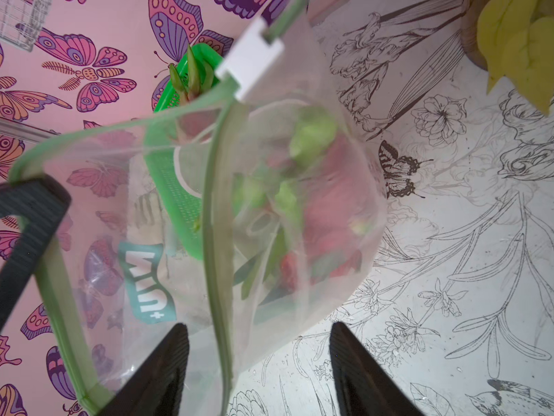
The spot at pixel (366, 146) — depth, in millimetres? 354 mm
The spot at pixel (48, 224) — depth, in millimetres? 86 mm
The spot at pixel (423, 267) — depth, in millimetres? 302 mm
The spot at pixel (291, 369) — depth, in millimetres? 372 mm
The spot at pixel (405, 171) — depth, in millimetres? 325 mm
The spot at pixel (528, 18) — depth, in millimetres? 147 mm
